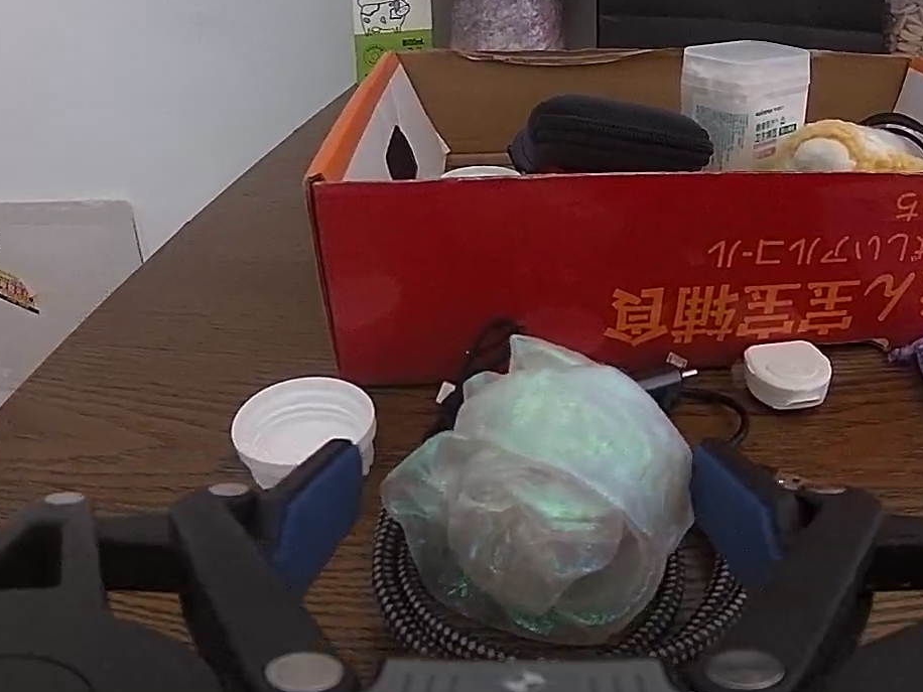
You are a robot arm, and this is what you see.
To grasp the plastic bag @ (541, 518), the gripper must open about 5.1 centimetres.
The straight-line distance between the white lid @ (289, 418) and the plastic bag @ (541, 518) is 10.4 centimetres.
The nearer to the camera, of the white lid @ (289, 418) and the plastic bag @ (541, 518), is the plastic bag.
